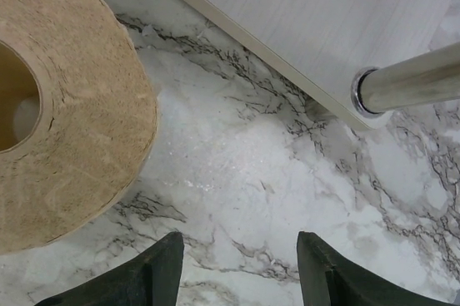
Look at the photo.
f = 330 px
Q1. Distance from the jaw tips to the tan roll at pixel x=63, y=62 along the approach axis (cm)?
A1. 2.8 centimetres

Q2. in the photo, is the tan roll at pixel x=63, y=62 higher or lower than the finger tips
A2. higher

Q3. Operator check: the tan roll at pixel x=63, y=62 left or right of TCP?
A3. left

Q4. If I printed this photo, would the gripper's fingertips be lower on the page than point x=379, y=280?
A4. no

